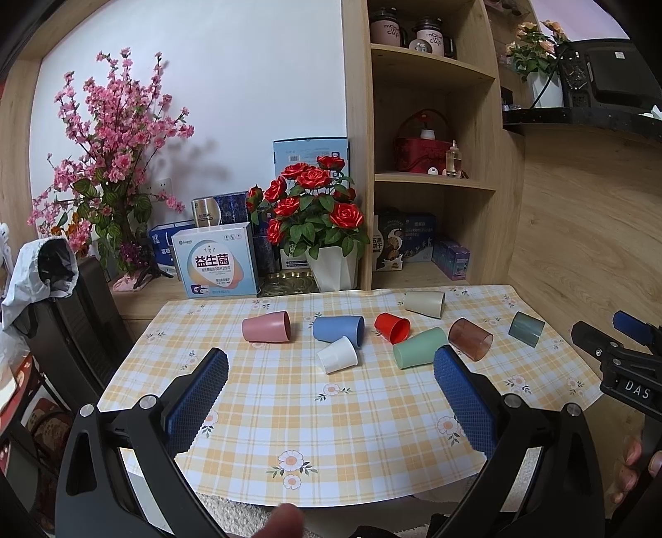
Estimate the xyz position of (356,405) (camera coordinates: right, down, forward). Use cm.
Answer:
(4.8, 23.3, 41.1)

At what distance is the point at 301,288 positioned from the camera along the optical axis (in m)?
0.870

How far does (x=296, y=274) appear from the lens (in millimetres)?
953

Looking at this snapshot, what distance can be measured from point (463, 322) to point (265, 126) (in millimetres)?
942

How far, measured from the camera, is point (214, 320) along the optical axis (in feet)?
2.151

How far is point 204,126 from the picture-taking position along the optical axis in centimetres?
82.1

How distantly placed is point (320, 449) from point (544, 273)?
77.3 centimetres

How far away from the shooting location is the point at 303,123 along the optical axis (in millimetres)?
855

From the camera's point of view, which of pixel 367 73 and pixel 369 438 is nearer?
pixel 369 438

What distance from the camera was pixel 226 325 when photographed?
63.7 centimetres

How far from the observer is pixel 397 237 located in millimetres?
911

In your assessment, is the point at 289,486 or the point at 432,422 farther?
the point at 432,422

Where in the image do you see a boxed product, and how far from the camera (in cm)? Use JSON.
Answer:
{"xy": [215, 265], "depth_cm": 77.9}

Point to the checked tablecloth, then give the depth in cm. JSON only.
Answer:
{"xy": [331, 418], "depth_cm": 38.9}

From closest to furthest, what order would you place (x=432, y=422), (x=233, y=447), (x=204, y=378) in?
(x=204, y=378), (x=233, y=447), (x=432, y=422)

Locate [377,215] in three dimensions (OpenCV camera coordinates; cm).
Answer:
(16.8, -21.0, 87.1)

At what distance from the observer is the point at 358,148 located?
0.684 metres

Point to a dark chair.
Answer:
(70, 331)

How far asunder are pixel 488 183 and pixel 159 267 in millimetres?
1339

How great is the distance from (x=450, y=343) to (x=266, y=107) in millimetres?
1009
